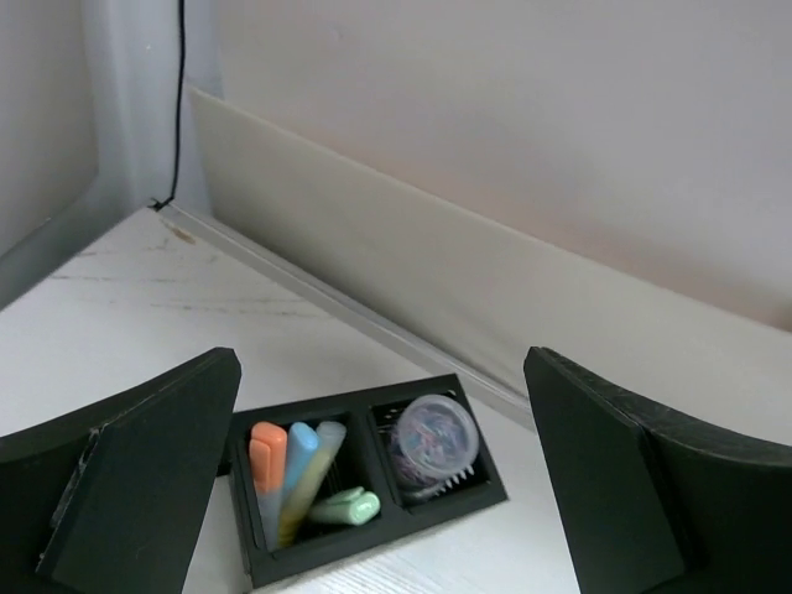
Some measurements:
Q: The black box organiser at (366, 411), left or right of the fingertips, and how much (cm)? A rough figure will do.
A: left by 2
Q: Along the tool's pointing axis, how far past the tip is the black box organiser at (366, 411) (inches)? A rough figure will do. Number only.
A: 3
